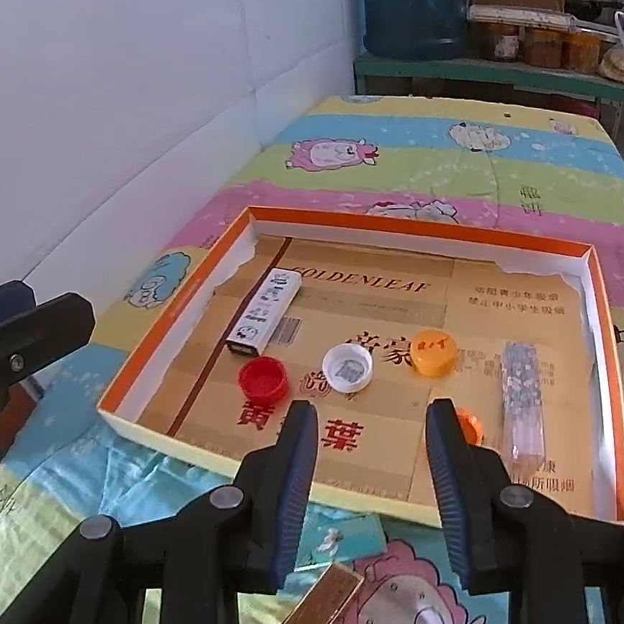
Left/right direction to push the gold lighter to the orange-rimmed shallow box near (184, 296): left.
Judged by distance to the camera, the gold lighter versus the white cap near (348, 368) is closer.
The answer for where the white rectangular box near (265, 312) is vertically in the image relative to the small teal card is up.
If the robot picked up the white cap near (348, 368), it would carry it to the orange-rimmed shallow box near (184, 296) by moving it to the left in the frame.
In the frame, the gold lighter relative to the patterned tube is on the left.
